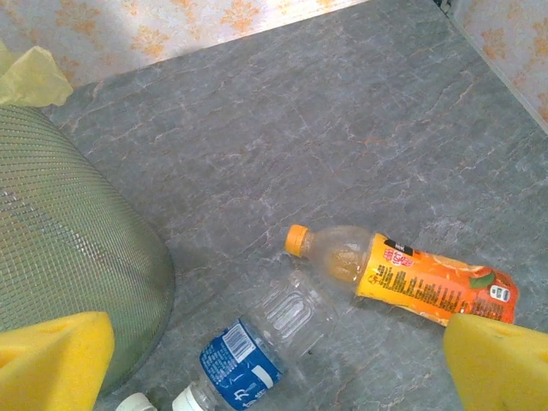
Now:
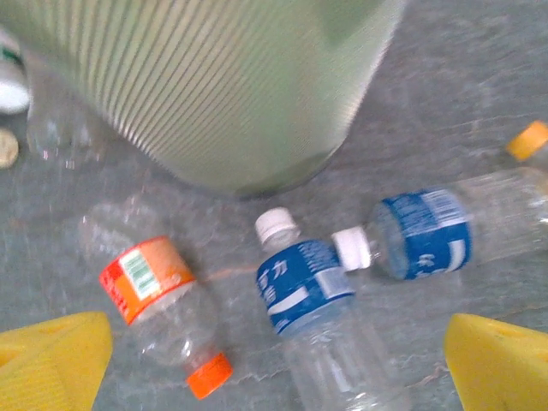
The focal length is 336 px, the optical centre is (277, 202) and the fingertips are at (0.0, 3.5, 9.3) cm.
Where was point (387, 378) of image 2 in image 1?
out of view
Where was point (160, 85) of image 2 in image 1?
out of view
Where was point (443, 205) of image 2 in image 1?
[237, 341]
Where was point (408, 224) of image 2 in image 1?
[212, 374]
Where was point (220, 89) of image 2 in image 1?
out of view
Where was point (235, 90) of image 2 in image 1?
out of view
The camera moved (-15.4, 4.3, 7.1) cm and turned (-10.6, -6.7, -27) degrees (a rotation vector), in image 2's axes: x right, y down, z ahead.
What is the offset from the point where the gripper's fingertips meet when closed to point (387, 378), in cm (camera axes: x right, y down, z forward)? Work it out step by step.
Match in image 1: out of view, so can't triangulate
Depth ≈ 20.2 cm
Right of the camera = (x - centre x) × depth / focal length = (387 - 277) × 20.2 / 336 = 6.6 cm
Down from the camera = (y - centre y) × depth / focal length = (378 - 202) × 20.2 / 336 = 10.6 cm
From the fingertips = (right, down, depth) - fingertips = (6.6, 10.6, 20.2) - (0.0, 3.5, 9.3) = (6.6, 7.1, 10.9) cm
Between the fingers? no
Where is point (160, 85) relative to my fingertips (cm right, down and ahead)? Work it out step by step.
Match in image 1: out of view, so can't triangulate
Depth ≈ 13.4 cm
Right of the camera = (x - centre x) × depth / focal length = (160 - 277) × 13.4 / 336 = -4.7 cm
Down from the camera = (y - centre y) × depth / focal length = (85 - 202) × 13.4 / 336 = -4.7 cm
From the fingertips = (right, down, depth) - fingertips = (-4.7, -4.7, 13.4) - (0.0, 3.5, 9.3) = (-4.7, -8.2, 4.1) cm
Between the fingers? no
